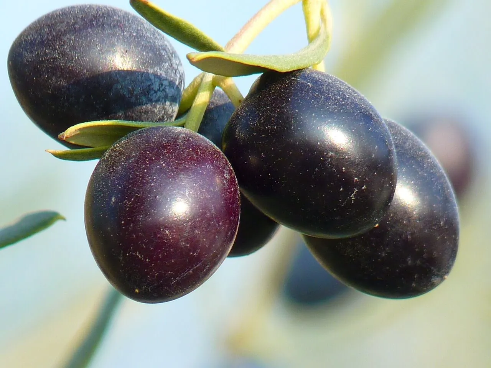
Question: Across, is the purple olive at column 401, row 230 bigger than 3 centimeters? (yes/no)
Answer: No.

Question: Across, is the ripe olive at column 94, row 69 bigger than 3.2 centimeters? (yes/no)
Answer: No.

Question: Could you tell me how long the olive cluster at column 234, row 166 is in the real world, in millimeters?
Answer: Approx. 49 millimeters.

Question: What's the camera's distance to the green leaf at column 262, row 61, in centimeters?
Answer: Approx. 8.7 centimeters.

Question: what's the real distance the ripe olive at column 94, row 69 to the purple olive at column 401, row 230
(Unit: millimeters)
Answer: Approx. 39 millimeters.

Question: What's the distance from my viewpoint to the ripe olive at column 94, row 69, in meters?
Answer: Approx. 0.098 meters.

